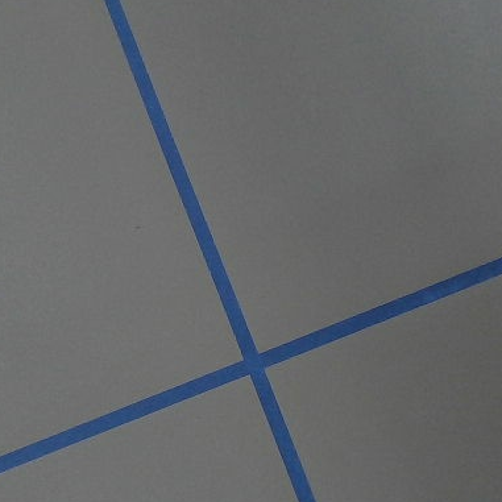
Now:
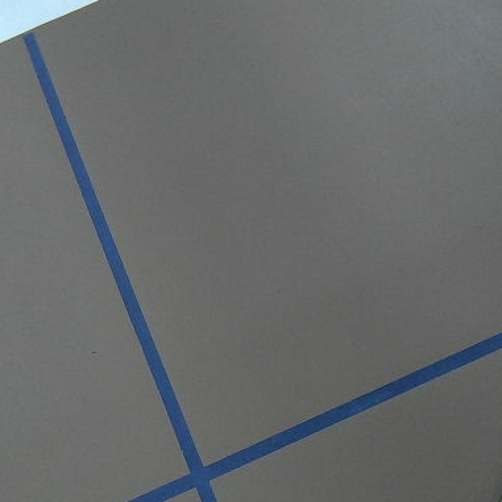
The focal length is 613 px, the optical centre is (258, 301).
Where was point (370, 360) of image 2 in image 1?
[447, 245]
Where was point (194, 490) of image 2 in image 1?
[248, 377]
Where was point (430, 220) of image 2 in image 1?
out of view
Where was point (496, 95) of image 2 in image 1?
out of view
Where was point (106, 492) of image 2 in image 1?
[152, 376]
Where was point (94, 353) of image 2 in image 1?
[138, 228]
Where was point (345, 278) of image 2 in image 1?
[423, 153]
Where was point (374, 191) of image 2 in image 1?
[460, 54]
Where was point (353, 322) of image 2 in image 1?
[429, 202]
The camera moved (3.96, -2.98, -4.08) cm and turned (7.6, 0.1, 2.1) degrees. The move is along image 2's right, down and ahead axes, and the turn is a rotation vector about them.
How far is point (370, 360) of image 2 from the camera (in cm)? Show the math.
In image 1: (447, 245)
Lens distortion: small
Without the rotation = (447, 245) rotated by (-7.6, -0.1, -2.1) degrees = (444, 320)
Shift in x = 444 - 370 = 74 px
Pixels from centre = 444 - 258 = 186 px
Depth = (focal length * move right - pixels from centre * move ahead) / shift = (613 * 3.96 - 186 * (-4.08)) / 74 = (2427.48 - (-758.88)) / 74 = 3186.36 / 74 = 43.1 cm
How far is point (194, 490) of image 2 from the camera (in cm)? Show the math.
In image 1: (248, 377)
Lens distortion: small
Without the rotation = (248, 377) rotated by (-7.6, -0.1, -2.1) degrees = (251, 462)
Shift in x = 251 - 194 = 57 px
Pixels from centre = 251 - 258 = -7 px
Depth = (focal length * move right - pixels from centre * move ahead) / shift = (613 * 3.96 - (-7) * (-4.08)) / 57 = (2427.48 - 28.56) / 57 = 2398.92 / 57 = 42.1 cm
